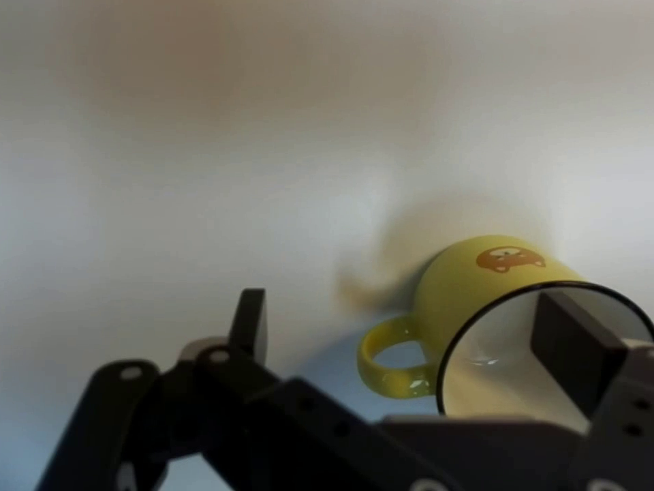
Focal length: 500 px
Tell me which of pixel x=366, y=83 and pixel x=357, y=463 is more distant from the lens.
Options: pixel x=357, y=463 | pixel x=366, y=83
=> pixel x=366, y=83
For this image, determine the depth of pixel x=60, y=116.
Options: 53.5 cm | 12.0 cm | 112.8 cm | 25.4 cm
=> 25.4 cm
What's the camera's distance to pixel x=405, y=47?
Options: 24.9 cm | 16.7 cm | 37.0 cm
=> 24.9 cm
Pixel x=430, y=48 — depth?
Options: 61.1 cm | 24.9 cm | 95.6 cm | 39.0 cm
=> 24.9 cm
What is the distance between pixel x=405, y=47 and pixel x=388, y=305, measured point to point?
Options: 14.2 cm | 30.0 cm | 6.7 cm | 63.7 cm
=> 14.2 cm
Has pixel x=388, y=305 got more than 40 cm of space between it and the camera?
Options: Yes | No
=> No
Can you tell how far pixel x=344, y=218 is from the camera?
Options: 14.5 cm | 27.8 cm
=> 27.8 cm
